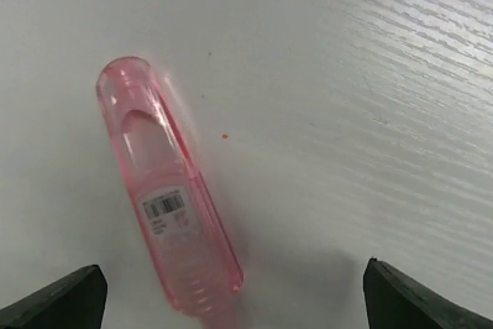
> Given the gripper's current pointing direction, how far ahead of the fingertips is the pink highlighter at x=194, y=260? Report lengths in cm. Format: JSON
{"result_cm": 1.4}
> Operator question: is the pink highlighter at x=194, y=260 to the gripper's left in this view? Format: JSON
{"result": true}
